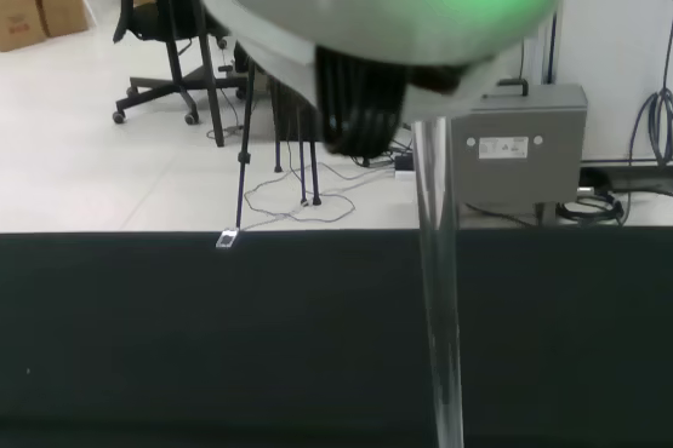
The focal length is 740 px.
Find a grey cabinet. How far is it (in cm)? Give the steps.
Pixel: (523, 150)
Opposite edges: (518, 93), (518, 202)
Apparent size = 202 − 93 = 109 px
Real size ≈ 31.9 cm
Distance = focal length × real size / apparent size = 740 × 31.9 / 109 = 216.6 cm
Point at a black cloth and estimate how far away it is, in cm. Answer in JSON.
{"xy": [160, 336], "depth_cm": 70.9}
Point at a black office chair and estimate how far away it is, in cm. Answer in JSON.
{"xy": [175, 65], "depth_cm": 335.2}
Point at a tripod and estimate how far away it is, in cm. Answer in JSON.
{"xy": [278, 159], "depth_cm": 291.0}
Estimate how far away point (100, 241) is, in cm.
88.7
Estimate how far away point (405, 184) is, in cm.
266.7
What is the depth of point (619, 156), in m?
2.466
